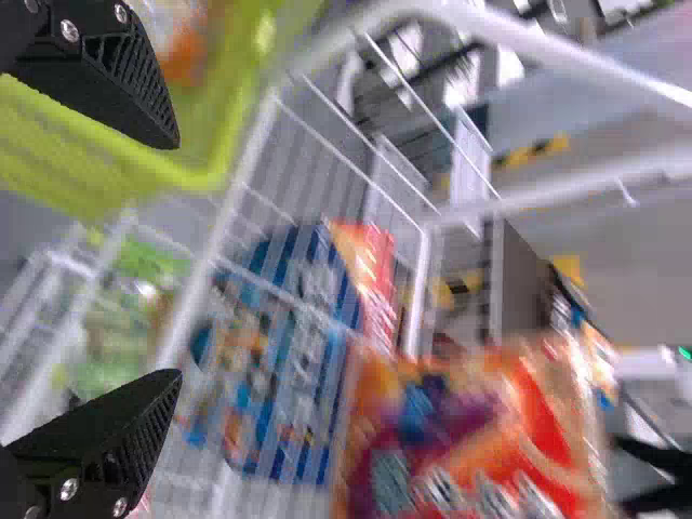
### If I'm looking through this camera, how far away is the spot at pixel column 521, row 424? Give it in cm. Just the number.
29.1

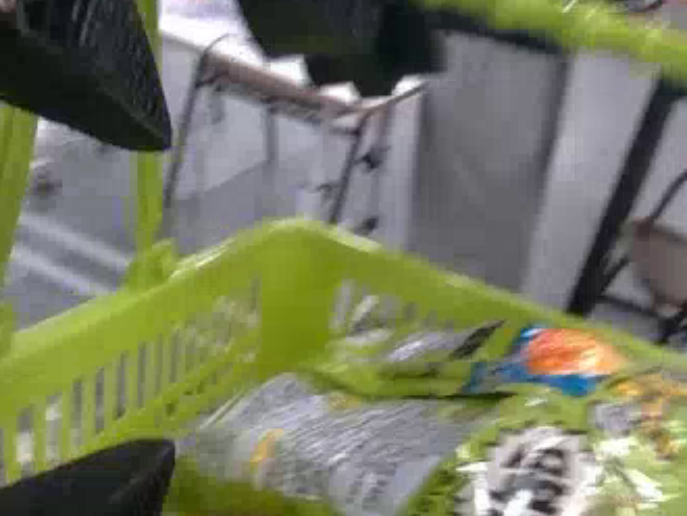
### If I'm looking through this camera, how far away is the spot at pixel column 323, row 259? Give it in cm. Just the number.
43.7

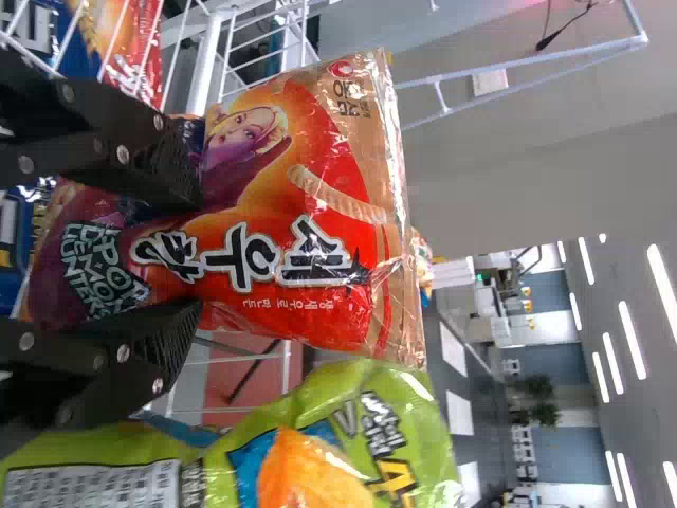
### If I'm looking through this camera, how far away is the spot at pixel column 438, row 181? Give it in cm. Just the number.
154.1

